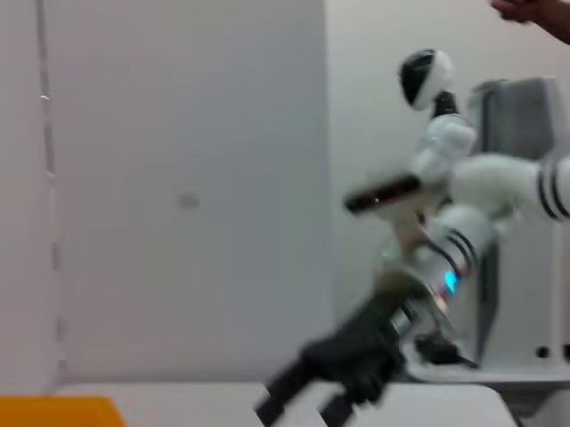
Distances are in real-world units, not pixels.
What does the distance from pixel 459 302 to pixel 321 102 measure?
1630 millimetres

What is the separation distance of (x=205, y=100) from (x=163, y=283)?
26.5 centimetres

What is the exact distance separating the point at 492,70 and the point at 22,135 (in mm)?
2169

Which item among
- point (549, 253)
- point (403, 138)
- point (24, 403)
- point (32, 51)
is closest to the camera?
point (24, 403)

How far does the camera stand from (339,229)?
8.027 ft

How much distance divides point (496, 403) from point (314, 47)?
50.4cm

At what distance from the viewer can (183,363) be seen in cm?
78.9

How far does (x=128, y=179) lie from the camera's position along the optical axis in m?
0.77

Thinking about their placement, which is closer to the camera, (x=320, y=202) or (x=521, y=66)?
(x=320, y=202)

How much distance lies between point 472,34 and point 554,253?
3.502 ft

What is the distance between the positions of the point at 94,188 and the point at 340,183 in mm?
1717

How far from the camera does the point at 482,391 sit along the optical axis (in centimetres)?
67.8

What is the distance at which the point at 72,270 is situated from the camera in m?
0.79

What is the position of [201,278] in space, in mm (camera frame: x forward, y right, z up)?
(776, -110, -90)

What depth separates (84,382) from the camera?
2.587ft

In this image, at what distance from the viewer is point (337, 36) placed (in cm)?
240.4

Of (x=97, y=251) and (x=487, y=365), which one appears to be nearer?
(x=97, y=251)

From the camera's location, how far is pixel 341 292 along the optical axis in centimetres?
250.1

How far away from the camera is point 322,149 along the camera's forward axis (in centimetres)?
75.4

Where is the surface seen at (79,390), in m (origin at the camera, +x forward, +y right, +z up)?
(0.752, -0.273, -0.241)

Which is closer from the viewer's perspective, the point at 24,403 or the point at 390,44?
the point at 24,403

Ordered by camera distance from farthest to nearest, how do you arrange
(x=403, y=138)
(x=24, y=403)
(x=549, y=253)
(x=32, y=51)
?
(x=403, y=138) > (x=549, y=253) > (x=32, y=51) > (x=24, y=403)

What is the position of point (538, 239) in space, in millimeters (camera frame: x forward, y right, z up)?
(1840, 871, -80)
